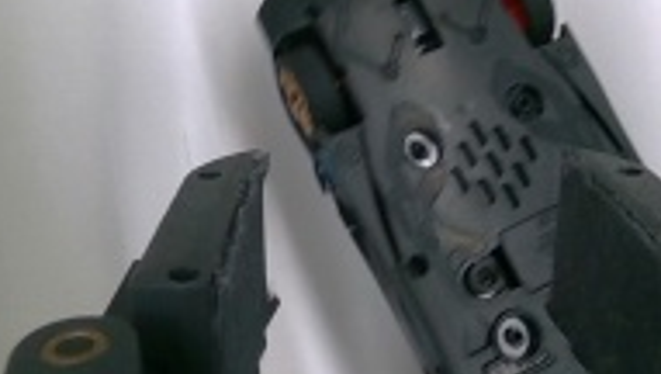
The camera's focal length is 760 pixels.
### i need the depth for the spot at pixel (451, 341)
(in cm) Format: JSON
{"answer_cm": 16.7}

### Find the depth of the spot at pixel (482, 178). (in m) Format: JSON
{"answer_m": 0.170}

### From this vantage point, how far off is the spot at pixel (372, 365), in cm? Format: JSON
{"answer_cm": 20.3}

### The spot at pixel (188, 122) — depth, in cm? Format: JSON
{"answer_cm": 20.4}

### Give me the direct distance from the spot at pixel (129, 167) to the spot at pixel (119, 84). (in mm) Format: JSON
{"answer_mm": 23}

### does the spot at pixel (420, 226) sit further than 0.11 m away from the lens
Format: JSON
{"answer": true}

